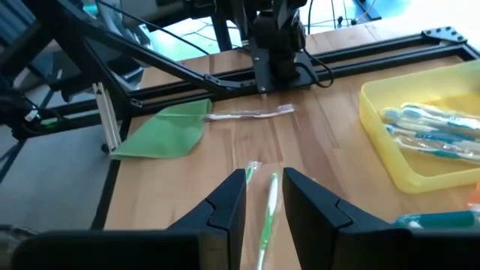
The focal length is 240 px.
- Checking: how far is the green-accented toothbrush at column 268, row 214 from my camera right now? Answer in a sentence.
- The distance from the camera to the green-accented toothbrush at column 268, row 214 is 36.9 centimeters.
- Estimate the vertical offset, in the gripper frame, from the end-effector axis to the green-accented toothbrush at column 268, row 214. Answer in a sentence.
- The end-effector-frame vertical offset from the gripper line to the green-accented toothbrush at column 268, row 214 comes out to 18.7 centimeters down.
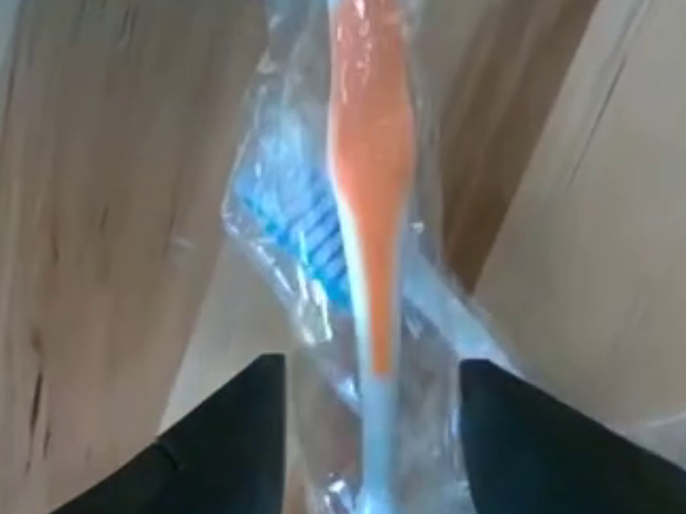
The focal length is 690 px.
- Checking: how far is the orange-handled toothbrush at column 366, row 211 from my camera right now? Answer in a sentence.
- The distance from the camera to the orange-handled toothbrush at column 366, row 211 is 10.3 centimeters.
- Estimate the vertical offset, in the gripper frame, from the end-effector axis to the orange-handled toothbrush at column 366, row 211. Answer in a sentence.
- The end-effector-frame vertical offset from the gripper line to the orange-handled toothbrush at column 366, row 211 comes out to 3.0 centimeters up.
